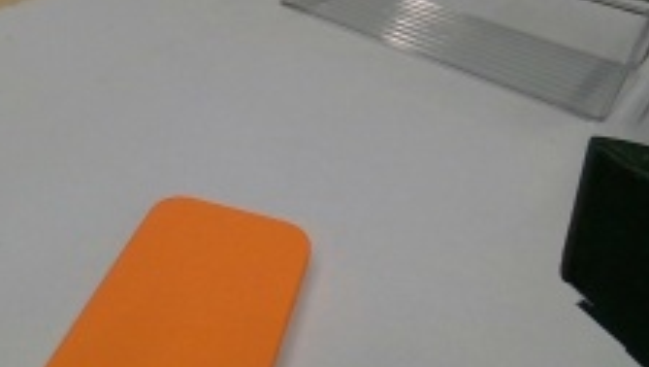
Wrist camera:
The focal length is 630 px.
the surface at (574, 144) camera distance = 397 millimetres
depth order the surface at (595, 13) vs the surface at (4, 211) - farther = the surface at (595, 13)
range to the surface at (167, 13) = 478 millimetres
